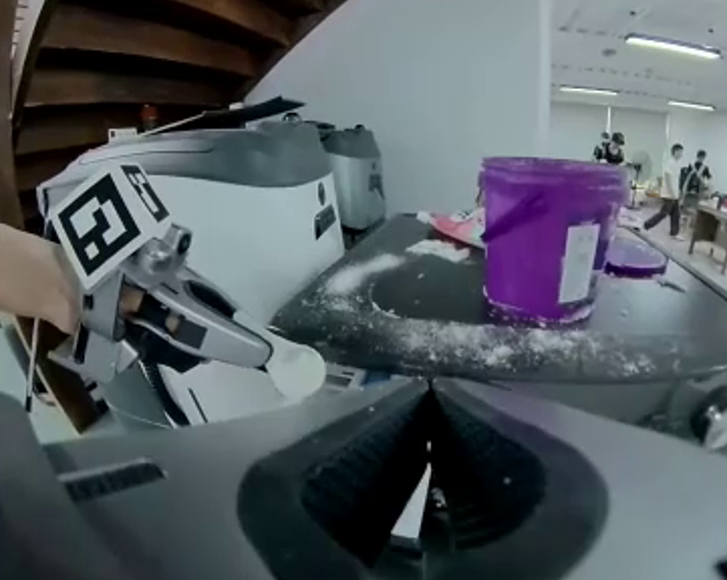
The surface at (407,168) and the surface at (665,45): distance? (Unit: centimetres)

Roughly 319.9 cm

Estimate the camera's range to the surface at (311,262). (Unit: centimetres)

Roughly 64.5 cm

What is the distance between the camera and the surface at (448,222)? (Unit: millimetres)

Roughly 558 mm

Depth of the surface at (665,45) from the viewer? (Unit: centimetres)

Roughly 143.1 cm

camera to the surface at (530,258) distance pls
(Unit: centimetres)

Roughly 26.4 cm

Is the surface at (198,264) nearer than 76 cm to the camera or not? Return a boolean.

True

